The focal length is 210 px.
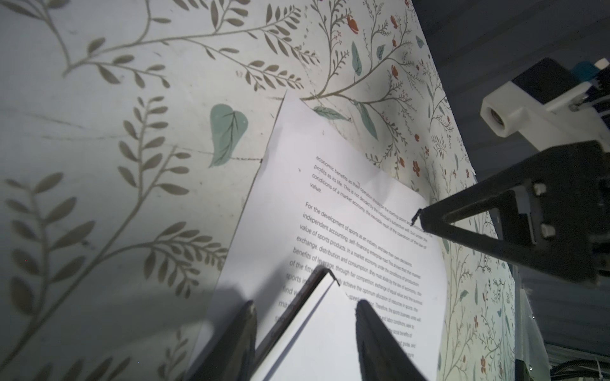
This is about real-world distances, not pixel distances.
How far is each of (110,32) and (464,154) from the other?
452mm

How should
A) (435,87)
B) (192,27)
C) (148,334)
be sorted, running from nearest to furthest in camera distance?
(148,334) → (192,27) → (435,87)

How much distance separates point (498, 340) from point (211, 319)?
17.09 inches

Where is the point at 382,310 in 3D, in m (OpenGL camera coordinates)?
(0.057, -0.083, -0.158)

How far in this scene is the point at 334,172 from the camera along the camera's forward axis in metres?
0.151

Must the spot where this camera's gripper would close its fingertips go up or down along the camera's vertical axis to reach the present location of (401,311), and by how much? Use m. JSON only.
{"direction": "down", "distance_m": 0.041}

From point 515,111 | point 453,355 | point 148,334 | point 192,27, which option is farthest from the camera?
point 453,355

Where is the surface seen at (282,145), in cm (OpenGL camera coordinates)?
(-1.3, 2.5, -12.6)

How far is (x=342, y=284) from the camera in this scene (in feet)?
0.452

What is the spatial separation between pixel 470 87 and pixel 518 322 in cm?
43.2

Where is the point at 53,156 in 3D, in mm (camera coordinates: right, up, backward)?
(-80, 10, -68)

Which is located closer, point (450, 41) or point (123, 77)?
point (123, 77)

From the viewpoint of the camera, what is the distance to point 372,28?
0.742ft

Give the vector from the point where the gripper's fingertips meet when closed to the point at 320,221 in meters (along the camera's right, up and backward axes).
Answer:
(0.010, 0.033, -0.041)

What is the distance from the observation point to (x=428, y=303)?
0.204 m

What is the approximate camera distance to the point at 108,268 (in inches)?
2.80

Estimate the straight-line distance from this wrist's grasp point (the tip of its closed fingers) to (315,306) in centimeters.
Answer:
2.5

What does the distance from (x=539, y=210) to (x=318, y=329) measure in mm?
136

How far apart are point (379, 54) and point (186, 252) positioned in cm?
24.7

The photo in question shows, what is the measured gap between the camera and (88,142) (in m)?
0.073

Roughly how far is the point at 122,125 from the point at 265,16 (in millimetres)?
105

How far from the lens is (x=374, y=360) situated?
0.231 ft

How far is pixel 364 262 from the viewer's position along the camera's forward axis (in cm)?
15.5

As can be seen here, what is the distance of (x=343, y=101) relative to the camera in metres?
0.172

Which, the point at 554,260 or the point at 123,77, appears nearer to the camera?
the point at 123,77

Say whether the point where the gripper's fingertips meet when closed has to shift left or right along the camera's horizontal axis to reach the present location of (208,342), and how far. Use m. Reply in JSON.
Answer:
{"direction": "left", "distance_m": 0.038}

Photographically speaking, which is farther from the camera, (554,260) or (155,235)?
(554,260)
